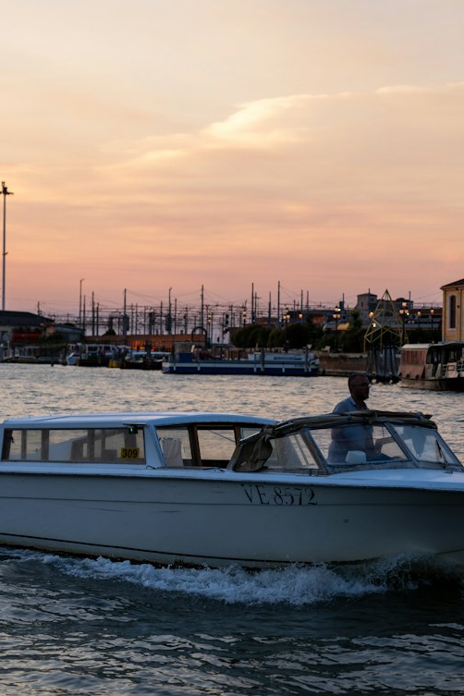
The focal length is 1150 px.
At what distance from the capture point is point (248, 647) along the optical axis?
10041 millimetres

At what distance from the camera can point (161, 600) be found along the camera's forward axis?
11983 mm

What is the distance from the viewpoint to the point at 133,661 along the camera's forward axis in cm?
961

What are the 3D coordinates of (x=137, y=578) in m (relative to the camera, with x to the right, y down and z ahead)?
(-1.08, 2.62, 12.89)

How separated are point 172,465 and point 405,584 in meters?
3.00

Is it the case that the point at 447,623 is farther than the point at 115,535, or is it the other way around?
the point at 115,535

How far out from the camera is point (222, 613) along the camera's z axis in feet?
37.3

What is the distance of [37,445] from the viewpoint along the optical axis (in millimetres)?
14238

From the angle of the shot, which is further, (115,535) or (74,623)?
(115,535)

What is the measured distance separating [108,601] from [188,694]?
137 inches

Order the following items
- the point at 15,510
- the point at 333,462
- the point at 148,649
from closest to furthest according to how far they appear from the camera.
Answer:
the point at 148,649 < the point at 333,462 < the point at 15,510

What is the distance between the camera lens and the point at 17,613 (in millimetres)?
11444

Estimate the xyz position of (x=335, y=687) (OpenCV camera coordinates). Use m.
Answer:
(0.81, 2.66, 8.81)

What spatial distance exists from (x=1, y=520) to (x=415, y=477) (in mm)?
5695

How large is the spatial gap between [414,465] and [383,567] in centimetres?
118

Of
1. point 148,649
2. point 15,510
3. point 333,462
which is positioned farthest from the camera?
point 15,510

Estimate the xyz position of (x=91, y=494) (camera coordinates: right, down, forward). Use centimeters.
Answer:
(-167, 173, 1350)

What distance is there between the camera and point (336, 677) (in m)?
9.10

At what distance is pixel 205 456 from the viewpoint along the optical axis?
13.5m

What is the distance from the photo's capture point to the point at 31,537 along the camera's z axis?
1429 centimetres

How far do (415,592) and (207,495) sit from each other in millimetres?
2478

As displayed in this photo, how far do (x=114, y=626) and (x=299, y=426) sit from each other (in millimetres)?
2969
